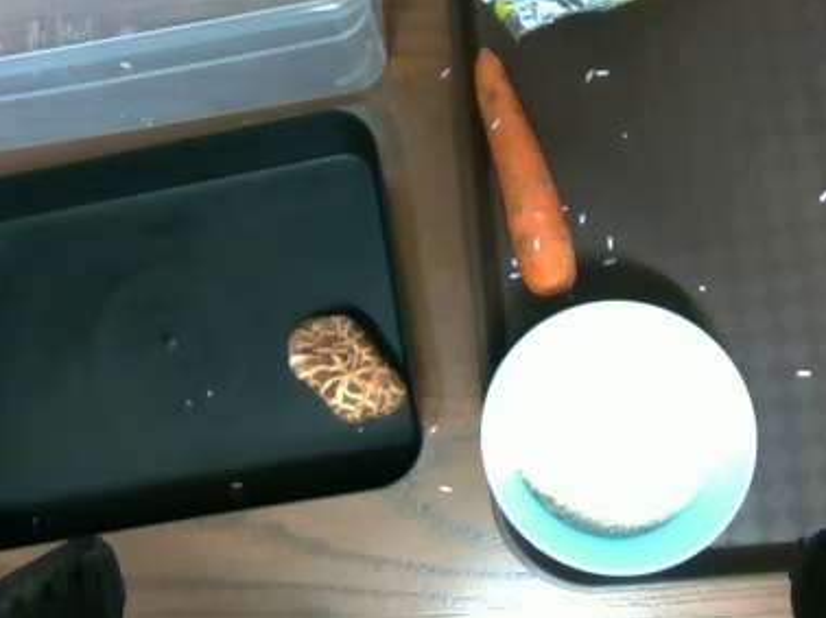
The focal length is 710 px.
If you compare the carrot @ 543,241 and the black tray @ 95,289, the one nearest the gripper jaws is the carrot.
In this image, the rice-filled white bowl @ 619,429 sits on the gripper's right.
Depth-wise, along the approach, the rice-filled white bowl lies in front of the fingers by 21.7 cm.
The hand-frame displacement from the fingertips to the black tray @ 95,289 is 19.9 cm left, 8.4 cm down and 28.5 cm forward.
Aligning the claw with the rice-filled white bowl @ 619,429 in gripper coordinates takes 7.9 cm right and 12.8 cm down.
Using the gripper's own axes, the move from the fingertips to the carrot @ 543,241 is 4.1 cm right, 4.5 cm down and 25.4 cm forward.
